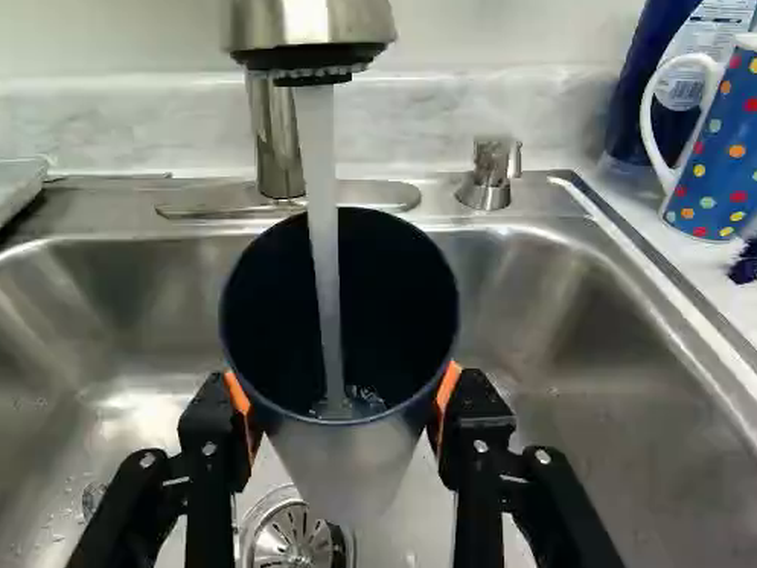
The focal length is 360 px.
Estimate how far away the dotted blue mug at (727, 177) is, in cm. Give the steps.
Actual size ≈ 12.9 cm
Endpoints: (727, 66), (727, 239)
Size in the image = 239 - 66 = 173 px
Distance = focal length * actual size / size in the image = 360 * 12.9 / 173 = 26.8 cm
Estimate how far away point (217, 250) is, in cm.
32.2
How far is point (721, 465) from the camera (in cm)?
18.4
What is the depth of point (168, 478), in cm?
11.6
